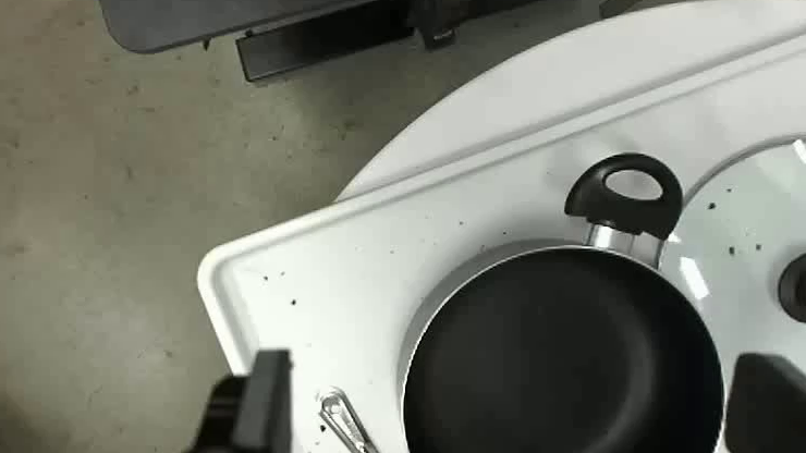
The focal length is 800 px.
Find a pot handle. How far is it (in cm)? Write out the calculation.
Pixel: (595, 203)
Edge pixels: (579, 178), (682, 206)
Apparent span = √((682 − 579)² + (206 − 178)²) = 107 px
Real span ≈ 7.9 cm
Distance = focal length × real span / apparent span = 800 × 7.9 / 107 = 59.1 cm
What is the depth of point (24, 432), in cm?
157.6
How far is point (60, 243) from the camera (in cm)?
151.4
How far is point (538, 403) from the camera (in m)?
0.726
